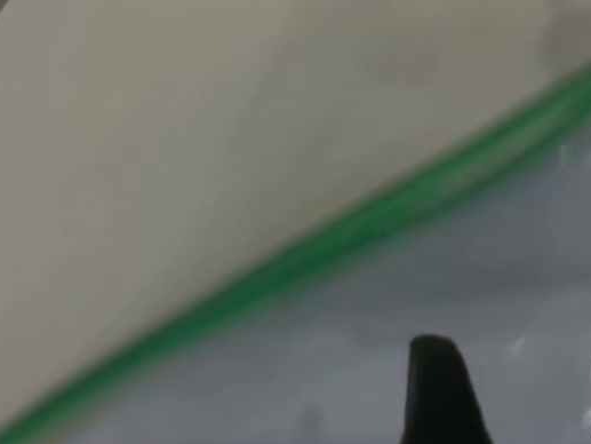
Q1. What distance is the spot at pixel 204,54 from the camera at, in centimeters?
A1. 35.7

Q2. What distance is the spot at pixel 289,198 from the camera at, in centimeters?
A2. 32.7

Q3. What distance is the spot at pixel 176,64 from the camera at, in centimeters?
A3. 35.4

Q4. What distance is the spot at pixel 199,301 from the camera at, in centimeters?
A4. 30.7

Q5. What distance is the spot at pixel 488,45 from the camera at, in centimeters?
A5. 36.5

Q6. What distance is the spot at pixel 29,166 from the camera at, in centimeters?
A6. 33.2

